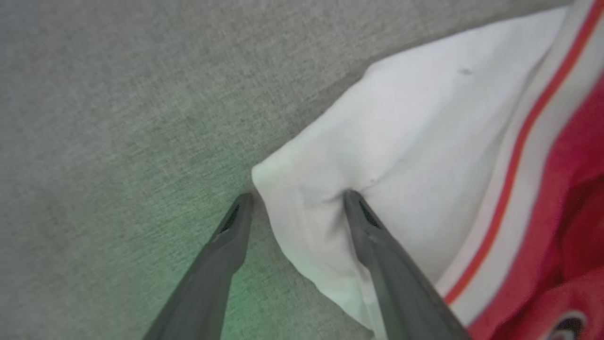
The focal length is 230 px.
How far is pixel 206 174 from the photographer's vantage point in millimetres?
100

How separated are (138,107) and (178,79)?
0.82 inches

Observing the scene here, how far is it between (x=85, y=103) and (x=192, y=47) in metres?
0.052

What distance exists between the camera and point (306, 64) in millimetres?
97

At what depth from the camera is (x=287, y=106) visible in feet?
0.324

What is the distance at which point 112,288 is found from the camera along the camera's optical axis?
10.2 centimetres

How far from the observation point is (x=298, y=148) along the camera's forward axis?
0.097 m

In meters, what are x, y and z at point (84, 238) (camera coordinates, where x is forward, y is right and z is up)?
(0.100, -0.096, -0.033)

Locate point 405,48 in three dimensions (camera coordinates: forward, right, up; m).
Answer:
(0.099, 0.045, 0.050)

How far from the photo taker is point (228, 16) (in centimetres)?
9.4

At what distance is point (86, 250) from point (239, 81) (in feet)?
0.332

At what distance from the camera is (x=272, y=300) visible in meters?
0.105

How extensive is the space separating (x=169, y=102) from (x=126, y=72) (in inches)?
0.89

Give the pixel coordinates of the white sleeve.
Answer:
(401,132)

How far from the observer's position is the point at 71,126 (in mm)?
97
